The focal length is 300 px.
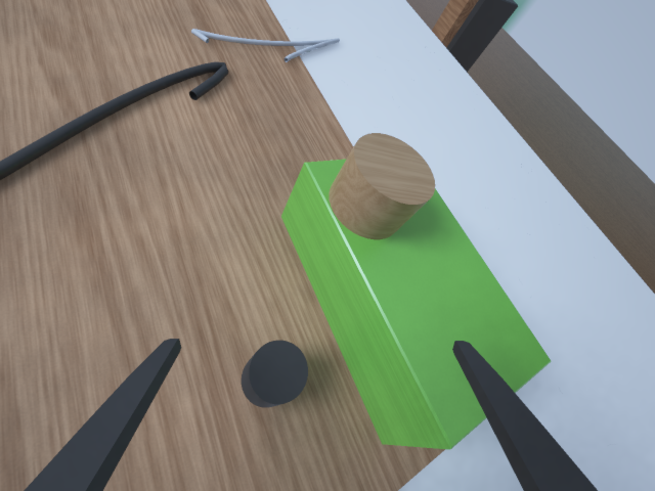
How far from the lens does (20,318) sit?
0.376 feet

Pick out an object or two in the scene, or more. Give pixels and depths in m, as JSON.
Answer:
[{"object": "cylinder", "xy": [380, 186], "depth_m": 0.113}, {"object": "cap", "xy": [274, 374], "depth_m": 0.116}, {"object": "box", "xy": [408, 313], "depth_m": 0.122}]

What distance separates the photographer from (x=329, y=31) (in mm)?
326

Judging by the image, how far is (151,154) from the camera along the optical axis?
0.17m

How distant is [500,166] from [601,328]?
6.79 inches

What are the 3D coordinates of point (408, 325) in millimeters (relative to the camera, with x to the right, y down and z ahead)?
(32, 32, 120)

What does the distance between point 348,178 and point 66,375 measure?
12.9 cm

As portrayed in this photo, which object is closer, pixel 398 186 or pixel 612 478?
pixel 398 186

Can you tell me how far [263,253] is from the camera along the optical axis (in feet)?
0.54

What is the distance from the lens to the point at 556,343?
21.8 centimetres

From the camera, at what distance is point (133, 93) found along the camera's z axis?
7.05 inches

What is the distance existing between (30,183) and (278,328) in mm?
133

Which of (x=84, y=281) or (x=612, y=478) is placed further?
(x=612, y=478)

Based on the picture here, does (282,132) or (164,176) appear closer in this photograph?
(164,176)

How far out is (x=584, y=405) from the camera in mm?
198

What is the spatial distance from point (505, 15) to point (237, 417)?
200.0cm

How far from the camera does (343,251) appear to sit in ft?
0.43

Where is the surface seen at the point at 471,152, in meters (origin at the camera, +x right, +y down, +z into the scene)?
(0.147, -0.095, 0.310)
